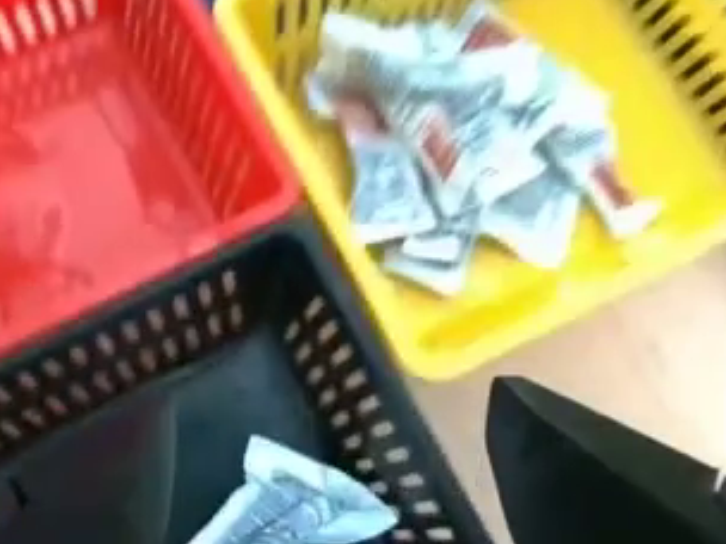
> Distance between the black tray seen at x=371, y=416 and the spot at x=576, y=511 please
Approx. 0.109 metres
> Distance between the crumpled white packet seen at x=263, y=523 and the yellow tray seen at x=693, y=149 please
Approx. 0.179 metres
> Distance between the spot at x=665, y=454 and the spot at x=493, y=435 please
Approx. 0.028 metres
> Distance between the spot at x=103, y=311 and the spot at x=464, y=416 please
Approx. 0.113 metres
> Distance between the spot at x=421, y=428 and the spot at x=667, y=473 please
Approx. 0.101 metres
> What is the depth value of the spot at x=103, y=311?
Approx. 0.170 metres
